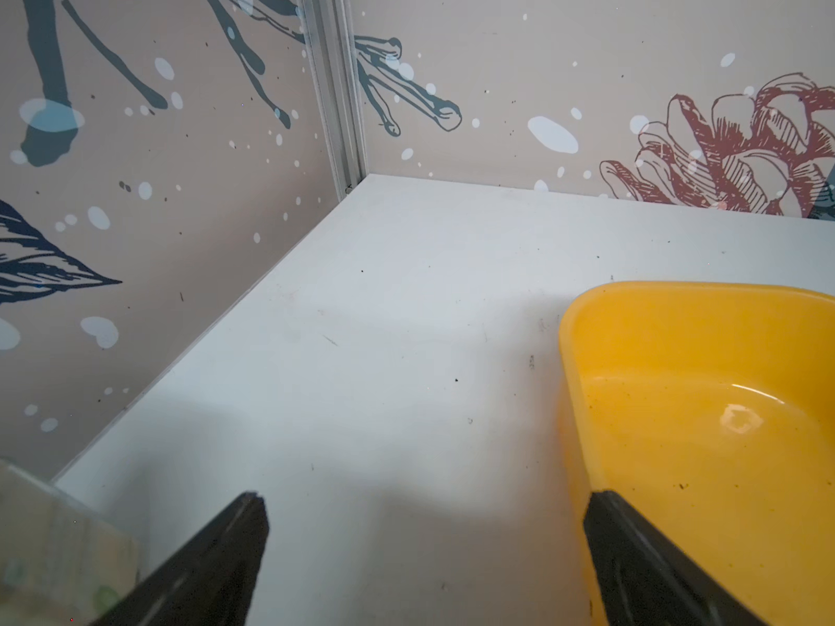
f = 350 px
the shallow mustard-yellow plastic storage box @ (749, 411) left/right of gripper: Right.
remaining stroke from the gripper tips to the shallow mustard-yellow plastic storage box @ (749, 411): 4 in.
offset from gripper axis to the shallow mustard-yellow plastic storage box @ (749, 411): 7 in right; 2 in down.
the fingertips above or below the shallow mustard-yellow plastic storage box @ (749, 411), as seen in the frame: Below.
